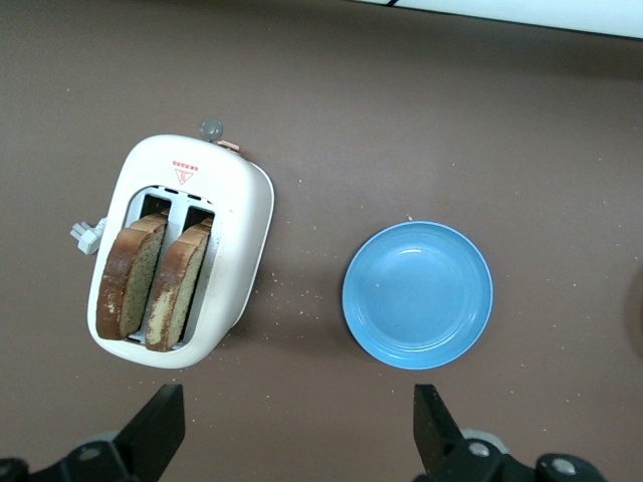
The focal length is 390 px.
Operator: What tool-frame translation puts the tip on the bread near (174, 288)? Use centimeters. Leave out the unit. Count right and down and forward as positive.
Robot: [-10.6, -1.7, 13.8]
Operator: Is the gap between the fingertips and the toaster near (242, 216) smaller than 50 centimeters? Write 1 for yes and 0 for no.
Robot: 1
